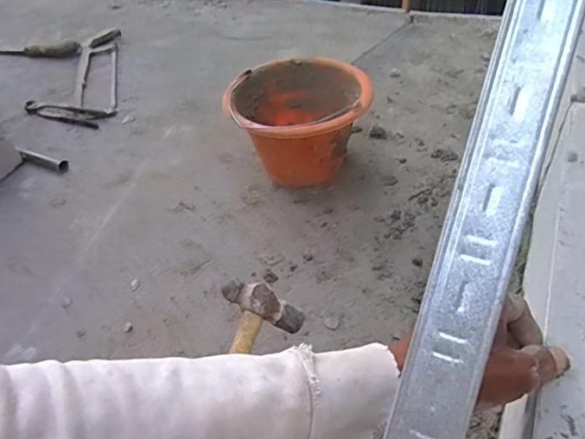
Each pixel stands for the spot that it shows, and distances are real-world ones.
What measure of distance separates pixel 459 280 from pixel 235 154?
81.3 centimetres

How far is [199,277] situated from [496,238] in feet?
1.995

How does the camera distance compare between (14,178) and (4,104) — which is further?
(4,104)

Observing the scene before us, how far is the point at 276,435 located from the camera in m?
0.265

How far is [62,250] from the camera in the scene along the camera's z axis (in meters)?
0.836

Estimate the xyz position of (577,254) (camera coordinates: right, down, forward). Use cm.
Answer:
(26.6, 3.3, 45.8)

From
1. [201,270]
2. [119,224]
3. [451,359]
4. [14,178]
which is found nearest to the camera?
[451,359]

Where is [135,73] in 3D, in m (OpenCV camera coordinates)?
(-0.411, -0.383, 1.285)

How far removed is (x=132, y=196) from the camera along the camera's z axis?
93.2 centimetres

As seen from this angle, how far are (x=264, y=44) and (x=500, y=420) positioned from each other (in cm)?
110.8

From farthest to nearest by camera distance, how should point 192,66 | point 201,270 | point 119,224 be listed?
point 192,66, point 119,224, point 201,270

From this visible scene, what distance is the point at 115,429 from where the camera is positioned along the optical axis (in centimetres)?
22.8

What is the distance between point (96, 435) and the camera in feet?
0.734

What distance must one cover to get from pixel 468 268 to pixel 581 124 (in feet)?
1.596

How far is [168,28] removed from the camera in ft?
4.910

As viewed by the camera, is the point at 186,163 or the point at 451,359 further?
the point at 186,163

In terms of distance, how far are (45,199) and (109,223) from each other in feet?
0.556

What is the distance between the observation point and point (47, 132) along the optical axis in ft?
3.666

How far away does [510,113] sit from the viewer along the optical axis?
23.1cm

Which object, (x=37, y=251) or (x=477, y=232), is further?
(x=37, y=251)

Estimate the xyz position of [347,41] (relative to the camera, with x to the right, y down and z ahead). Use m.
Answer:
(0.155, -0.497, 1.374)

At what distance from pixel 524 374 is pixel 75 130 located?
1.073 meters

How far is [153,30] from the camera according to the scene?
1.482 m
